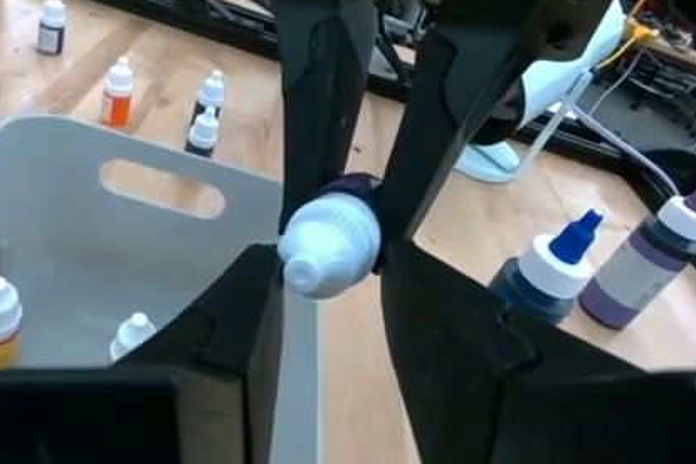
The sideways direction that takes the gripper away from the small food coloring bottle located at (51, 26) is right.
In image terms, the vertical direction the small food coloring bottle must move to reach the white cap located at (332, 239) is down.
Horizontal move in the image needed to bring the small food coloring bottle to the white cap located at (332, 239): right.
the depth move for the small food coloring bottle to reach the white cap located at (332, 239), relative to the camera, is closer
